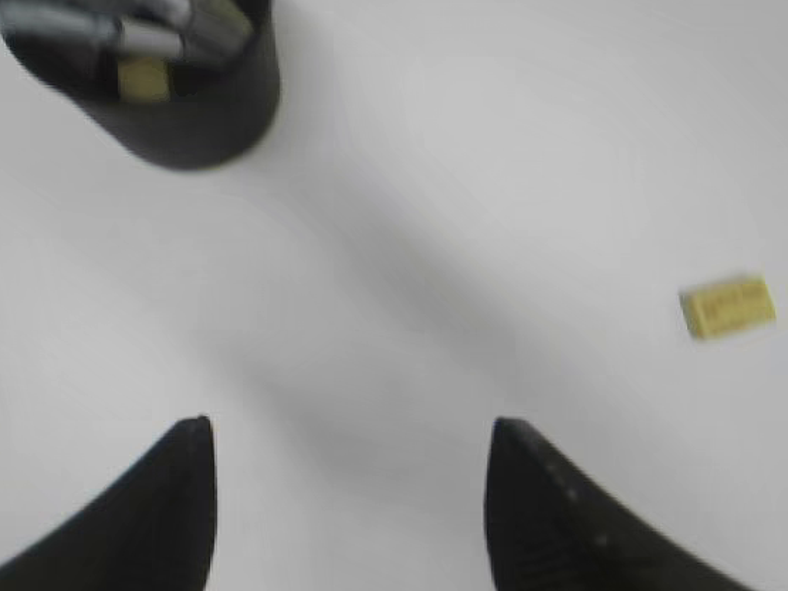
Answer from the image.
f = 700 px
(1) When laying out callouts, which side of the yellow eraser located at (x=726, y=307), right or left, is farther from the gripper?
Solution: right
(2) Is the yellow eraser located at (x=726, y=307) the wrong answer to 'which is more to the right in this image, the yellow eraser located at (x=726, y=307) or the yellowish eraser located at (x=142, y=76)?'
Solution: no
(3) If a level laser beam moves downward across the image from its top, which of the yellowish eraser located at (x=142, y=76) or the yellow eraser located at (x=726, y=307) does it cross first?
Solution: the yellowish eraser
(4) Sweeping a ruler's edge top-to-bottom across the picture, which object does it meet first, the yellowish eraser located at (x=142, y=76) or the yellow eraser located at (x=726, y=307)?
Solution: the yellowish eraser
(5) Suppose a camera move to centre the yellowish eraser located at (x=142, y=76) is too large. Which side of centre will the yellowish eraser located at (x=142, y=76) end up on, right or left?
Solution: right
